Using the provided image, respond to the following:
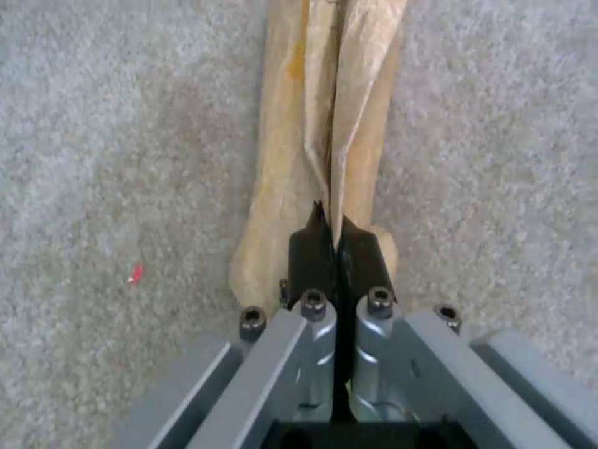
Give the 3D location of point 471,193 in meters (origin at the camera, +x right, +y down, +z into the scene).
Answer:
(0.095, -0.013, 0.166)

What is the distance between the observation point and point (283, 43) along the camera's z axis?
14.3 centimetres

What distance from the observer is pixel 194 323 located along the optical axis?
14.0 cm

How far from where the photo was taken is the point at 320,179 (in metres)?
0.133

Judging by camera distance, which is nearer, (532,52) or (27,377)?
(27,377)

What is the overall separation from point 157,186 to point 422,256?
136 mm

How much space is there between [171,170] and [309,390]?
0.345ft

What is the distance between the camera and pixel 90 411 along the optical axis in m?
0.130

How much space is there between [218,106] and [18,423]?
135mm

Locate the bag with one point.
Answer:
(324, 124)

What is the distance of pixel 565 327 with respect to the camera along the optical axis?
0.161 m

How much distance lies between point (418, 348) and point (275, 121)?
98 mm

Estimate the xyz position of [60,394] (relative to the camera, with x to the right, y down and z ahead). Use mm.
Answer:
(-103, 55, 129)

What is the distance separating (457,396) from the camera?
65mm

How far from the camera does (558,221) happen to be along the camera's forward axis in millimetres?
170

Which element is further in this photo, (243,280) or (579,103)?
(579,103)

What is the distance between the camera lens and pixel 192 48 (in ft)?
0.523
